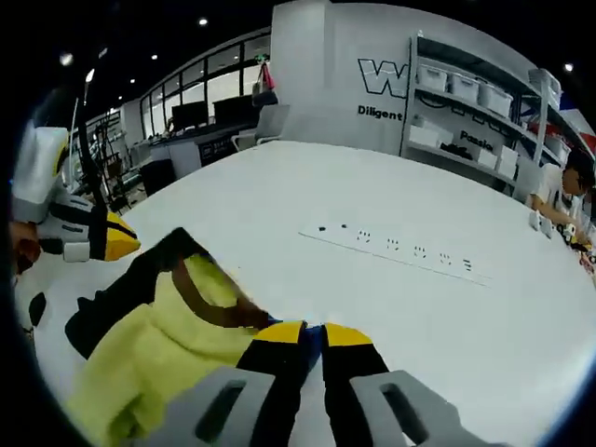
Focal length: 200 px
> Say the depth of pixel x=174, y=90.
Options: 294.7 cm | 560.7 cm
294.7 cm
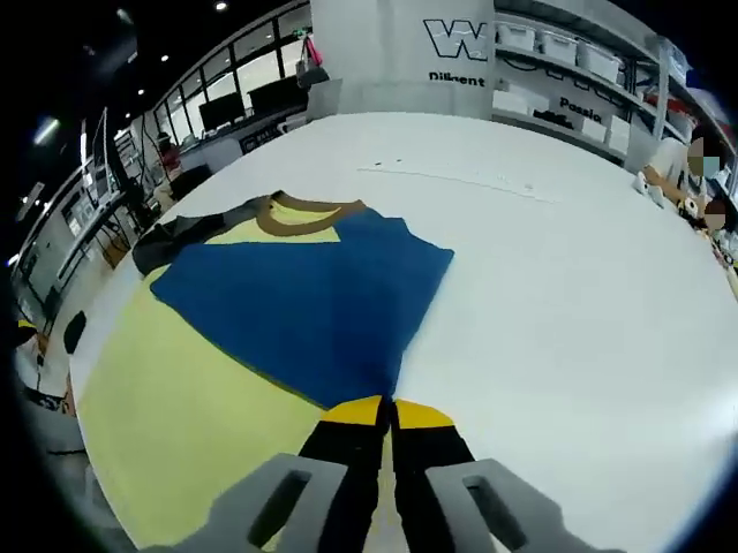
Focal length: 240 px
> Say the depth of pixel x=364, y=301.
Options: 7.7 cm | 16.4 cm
16.4 cm
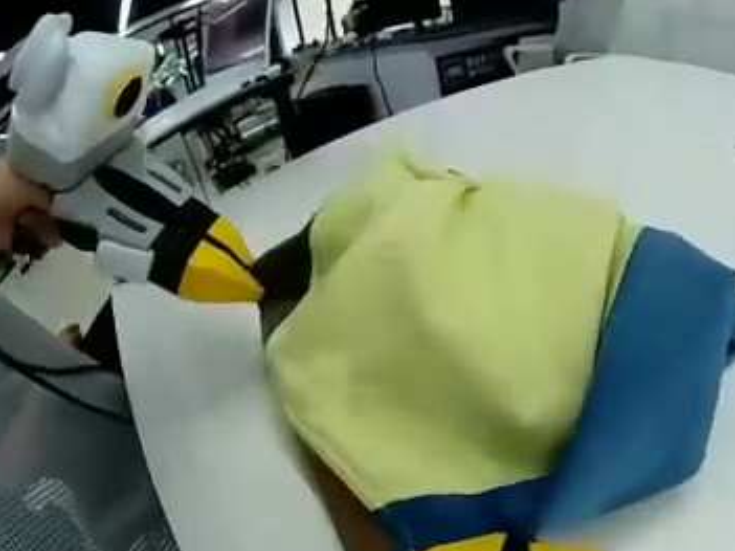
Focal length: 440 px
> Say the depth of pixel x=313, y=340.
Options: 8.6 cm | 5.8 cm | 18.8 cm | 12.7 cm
18.8 cm
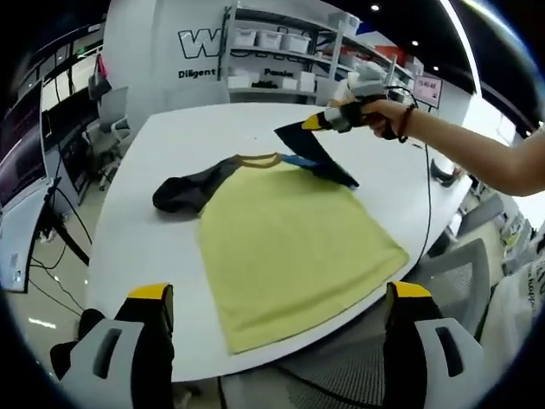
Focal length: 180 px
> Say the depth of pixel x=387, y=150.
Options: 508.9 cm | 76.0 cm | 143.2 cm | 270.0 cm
76.0 cm
